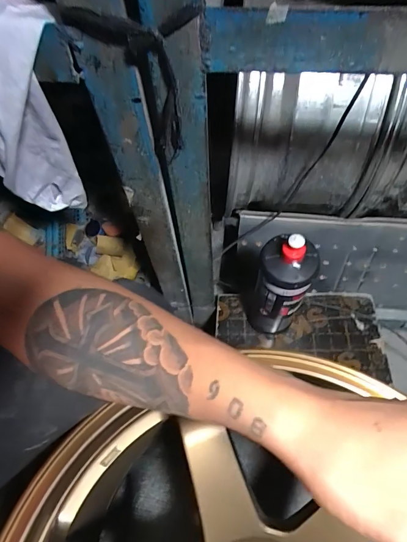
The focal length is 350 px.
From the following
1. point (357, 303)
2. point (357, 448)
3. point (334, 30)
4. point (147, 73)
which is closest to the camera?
point (357, 448)

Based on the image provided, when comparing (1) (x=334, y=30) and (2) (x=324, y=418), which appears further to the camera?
(1) (x=334, y=30)

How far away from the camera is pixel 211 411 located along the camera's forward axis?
8.51 inches

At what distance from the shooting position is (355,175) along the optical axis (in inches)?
22.66

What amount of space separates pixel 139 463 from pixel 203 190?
0.47m

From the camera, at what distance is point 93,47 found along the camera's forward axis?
0.27m

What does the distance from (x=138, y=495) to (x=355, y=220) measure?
620 millimetres

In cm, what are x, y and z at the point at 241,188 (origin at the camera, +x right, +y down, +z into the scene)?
(6.7, -14.6, 62.0)

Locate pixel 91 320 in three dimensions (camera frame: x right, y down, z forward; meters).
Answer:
(-0.080, 0.035, 0.250)

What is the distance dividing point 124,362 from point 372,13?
27.3 centimetres

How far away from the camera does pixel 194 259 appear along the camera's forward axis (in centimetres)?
54.2

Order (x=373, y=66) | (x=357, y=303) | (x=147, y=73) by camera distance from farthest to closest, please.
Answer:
(x=357, y=303)
(x=147, y=73)
(x=373, y=66)

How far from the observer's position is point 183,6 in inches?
8.88

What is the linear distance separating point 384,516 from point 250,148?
499 mm

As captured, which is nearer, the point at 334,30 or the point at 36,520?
the point at 334,30

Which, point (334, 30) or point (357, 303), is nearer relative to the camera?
point (334, 30)

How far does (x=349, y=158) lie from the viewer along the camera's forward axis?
572 millimetres

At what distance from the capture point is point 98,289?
26.6cm

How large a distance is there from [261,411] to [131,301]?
123mm

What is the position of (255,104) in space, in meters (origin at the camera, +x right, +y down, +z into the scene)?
(0.080, -0.256, 0.533)

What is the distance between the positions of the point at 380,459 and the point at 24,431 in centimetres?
33.2

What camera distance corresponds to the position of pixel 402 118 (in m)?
0.49

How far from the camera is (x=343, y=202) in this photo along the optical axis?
2.132ft
